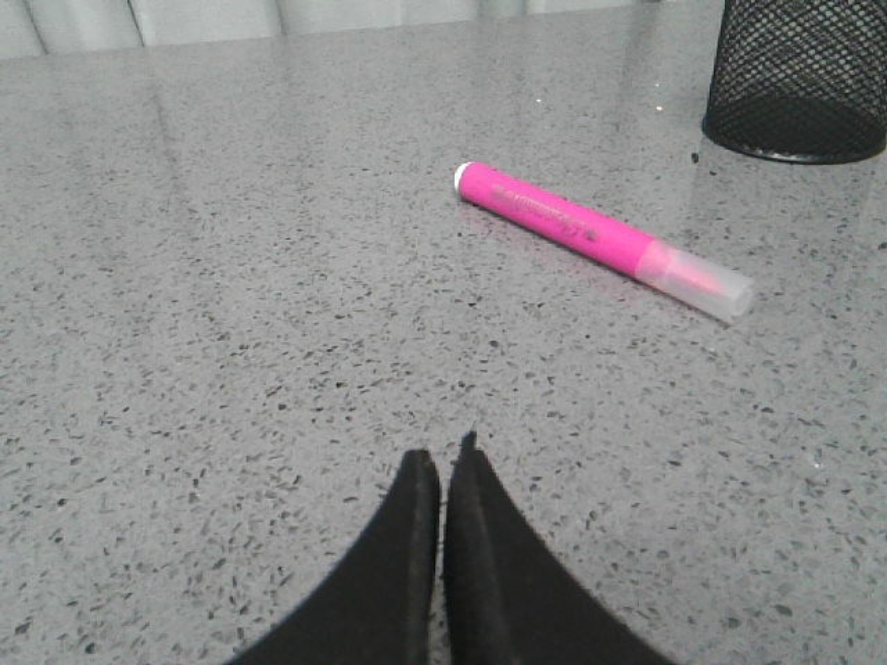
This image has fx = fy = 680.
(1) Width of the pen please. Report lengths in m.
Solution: 0.015
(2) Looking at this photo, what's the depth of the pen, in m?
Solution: 0.218
